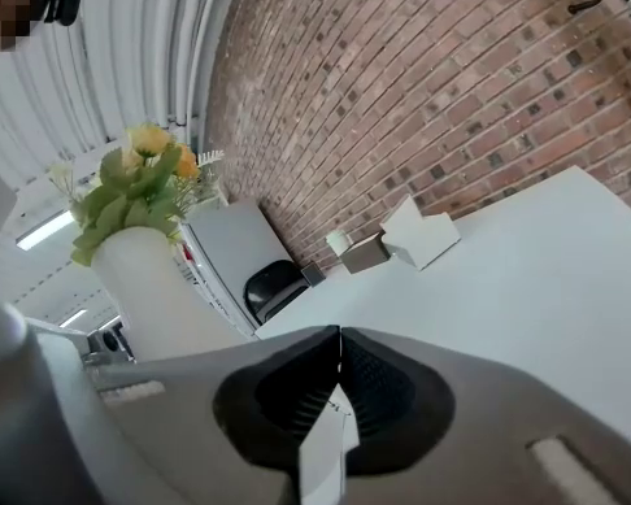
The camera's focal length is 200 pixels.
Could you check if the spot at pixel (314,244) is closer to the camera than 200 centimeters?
yep
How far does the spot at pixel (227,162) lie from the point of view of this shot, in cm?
166.5 centimeters
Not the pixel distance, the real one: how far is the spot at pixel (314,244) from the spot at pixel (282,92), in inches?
36.4 inches
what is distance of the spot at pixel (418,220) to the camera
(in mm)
552 millimeters
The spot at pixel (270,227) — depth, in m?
1.493 meters
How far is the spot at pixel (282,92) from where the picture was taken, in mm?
829 millimeters
